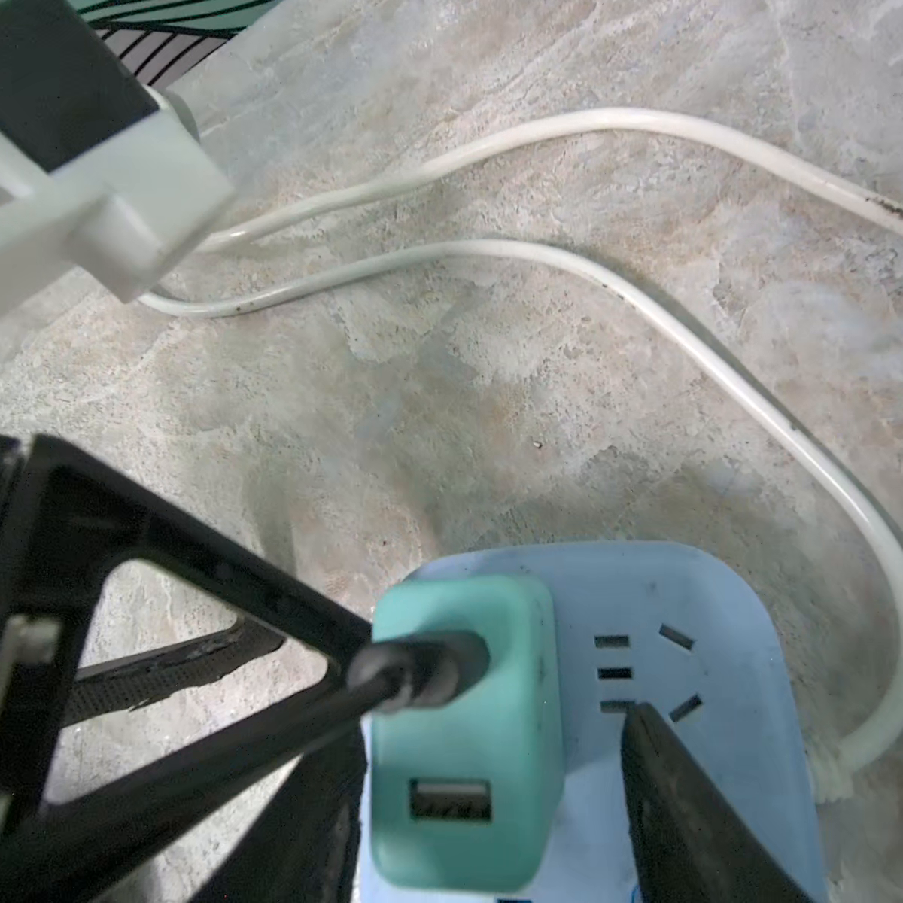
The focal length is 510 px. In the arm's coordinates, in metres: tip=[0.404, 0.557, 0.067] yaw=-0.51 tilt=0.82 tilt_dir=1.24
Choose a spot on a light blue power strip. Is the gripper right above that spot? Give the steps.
Light blue power strip: pixel (725, 618)
Where the gripper would land: (484, 735)
Error right in the picture ~ 0.050 m
Error up in the picture ~ 0.020 m
Picture right, in the arm's axes = (cos(yaw), sin(yaw)) = (cos(-0.51), sin(-0.51)) = (0.873, -0.488)
Picture up, in the arm's axes = (-sin(yaw), cos(yaw)) = (0.488, 0.873)
Move = error right * picture right + error up * picture up = 0.050 * (0.873, -0.488) + 0.020 * (0.488, 0.873) = (0.053, -0.007) m
Goal = tip + move = (0.404, 0.557) + (0.053, -0.007) = (0.457, 0.550) m
Distance to move = sqrt(0.053**2 + (-0.007)**2) = 0.053 m
Lined up (within 0.02 m)? 0.053 >= 0.02, so no
